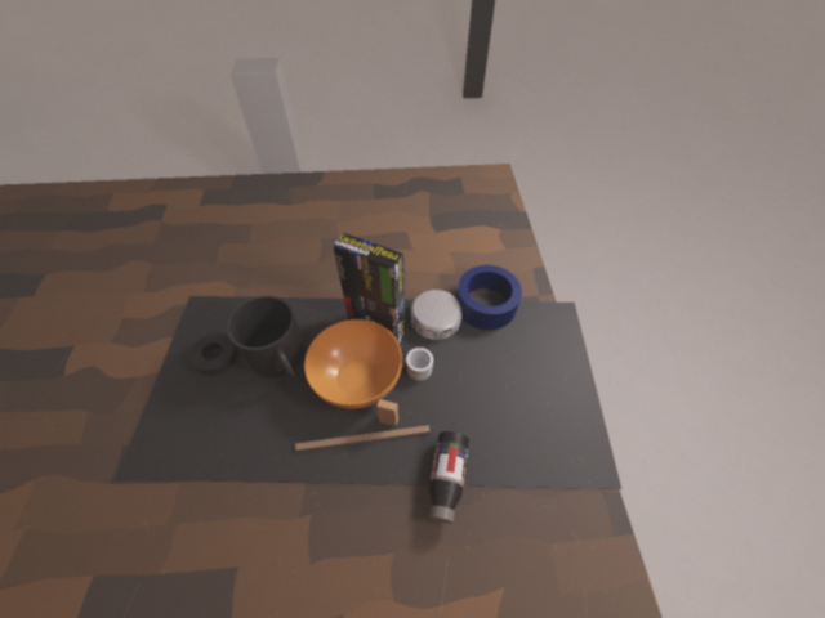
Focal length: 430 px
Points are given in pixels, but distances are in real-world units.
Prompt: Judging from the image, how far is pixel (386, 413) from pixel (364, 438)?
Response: roughly 51 mm

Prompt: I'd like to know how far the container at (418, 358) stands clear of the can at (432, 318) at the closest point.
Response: roughly 37 mm

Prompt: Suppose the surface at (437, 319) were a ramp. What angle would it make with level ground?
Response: roughly 1°

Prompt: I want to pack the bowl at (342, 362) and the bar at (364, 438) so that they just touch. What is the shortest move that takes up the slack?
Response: roughly 39 mm

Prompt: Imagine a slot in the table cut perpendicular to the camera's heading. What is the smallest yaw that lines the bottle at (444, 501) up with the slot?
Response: roughly 78°

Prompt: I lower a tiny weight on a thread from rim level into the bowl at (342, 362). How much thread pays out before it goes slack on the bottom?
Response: roughly 53 mm

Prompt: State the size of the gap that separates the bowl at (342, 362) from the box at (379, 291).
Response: roughly 7 mm

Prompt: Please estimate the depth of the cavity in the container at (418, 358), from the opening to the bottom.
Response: roughly 26 mm

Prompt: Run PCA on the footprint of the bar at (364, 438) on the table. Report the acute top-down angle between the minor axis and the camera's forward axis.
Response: roughly 8°

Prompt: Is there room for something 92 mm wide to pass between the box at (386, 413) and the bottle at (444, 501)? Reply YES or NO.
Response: NO

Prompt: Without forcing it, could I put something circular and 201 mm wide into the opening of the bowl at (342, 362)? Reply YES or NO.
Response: NO

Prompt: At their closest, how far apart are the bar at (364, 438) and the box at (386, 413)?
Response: roughly 7 mm

